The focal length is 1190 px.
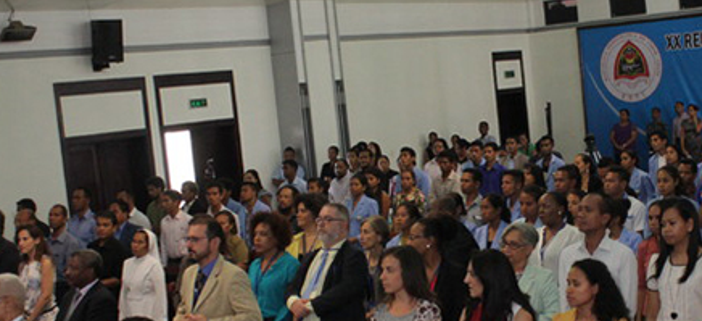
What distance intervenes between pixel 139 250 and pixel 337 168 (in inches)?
249

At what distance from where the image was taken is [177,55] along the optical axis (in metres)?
15.0

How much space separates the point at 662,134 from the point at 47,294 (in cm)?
658

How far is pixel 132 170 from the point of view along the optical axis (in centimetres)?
1459

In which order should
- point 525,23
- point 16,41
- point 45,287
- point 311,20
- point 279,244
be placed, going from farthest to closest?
1. point 525,23
2. point 311,20
3. point 16,41
4. point 45,287
5. point 279,244

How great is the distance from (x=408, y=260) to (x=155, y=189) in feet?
25.3

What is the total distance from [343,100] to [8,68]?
4705 mm

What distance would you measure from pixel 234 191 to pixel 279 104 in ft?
4.94

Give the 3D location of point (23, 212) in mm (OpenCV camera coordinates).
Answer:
(-2711, 437, 10263)

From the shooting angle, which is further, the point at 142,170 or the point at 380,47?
the point at 380,47

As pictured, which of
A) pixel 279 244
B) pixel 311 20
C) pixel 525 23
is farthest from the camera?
pixel 525 23

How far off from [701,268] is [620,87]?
583 inches

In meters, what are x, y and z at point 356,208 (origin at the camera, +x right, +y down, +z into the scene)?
(0.05, 0.43, 10.53)

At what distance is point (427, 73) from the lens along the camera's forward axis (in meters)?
18.4

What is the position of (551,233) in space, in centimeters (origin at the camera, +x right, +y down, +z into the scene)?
(117, 42, 689)

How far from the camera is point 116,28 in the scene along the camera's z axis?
547 inches

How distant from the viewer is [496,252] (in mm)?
4862

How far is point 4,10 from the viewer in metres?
13.1

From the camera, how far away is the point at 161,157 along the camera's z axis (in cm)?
1483

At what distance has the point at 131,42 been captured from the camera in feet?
47.5

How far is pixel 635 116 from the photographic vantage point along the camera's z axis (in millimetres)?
19623

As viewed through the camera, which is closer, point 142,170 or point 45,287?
point 45,287

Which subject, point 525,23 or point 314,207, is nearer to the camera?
point 314,207
